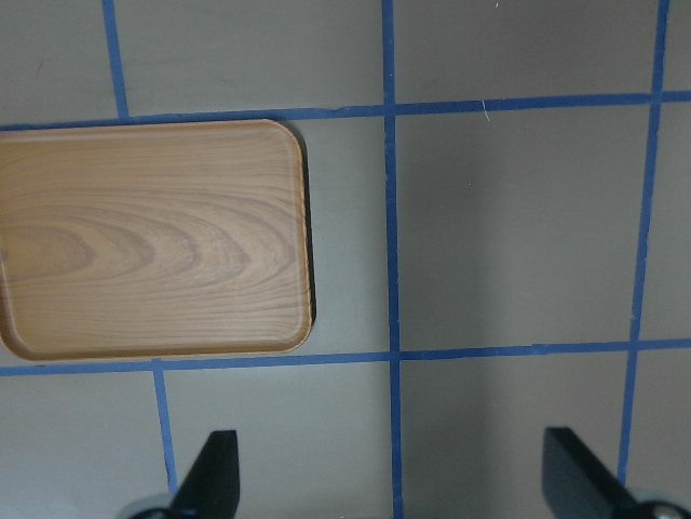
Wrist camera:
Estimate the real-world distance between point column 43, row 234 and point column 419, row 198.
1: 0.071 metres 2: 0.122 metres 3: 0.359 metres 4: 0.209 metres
3
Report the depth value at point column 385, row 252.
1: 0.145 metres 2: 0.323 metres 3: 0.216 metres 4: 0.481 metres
4
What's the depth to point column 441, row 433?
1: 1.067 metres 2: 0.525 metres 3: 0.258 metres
2
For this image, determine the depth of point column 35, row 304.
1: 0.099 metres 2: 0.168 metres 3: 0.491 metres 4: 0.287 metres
3
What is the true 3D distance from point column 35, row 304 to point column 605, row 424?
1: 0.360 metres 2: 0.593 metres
2
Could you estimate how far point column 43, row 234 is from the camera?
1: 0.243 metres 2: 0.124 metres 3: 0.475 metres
3
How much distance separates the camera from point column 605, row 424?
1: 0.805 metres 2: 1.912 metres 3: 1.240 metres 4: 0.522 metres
4
